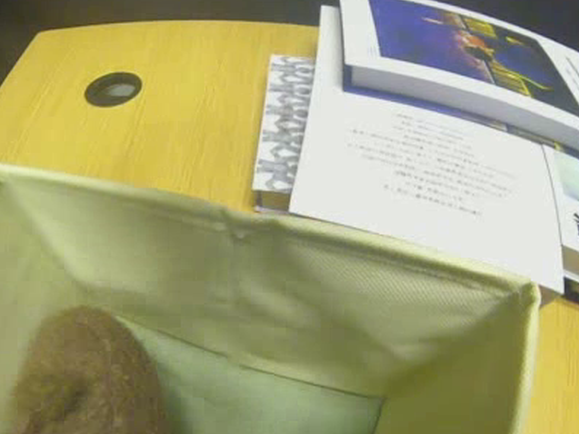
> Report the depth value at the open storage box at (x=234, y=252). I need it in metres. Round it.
0.17 metres.
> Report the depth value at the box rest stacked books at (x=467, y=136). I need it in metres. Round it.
0.31 metres.
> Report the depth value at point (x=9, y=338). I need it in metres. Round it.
0.17 metres.
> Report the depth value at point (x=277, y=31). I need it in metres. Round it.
0.54 metres.
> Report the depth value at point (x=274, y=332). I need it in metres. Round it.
0.22 metres.
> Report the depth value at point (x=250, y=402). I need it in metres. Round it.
0.27 metres.
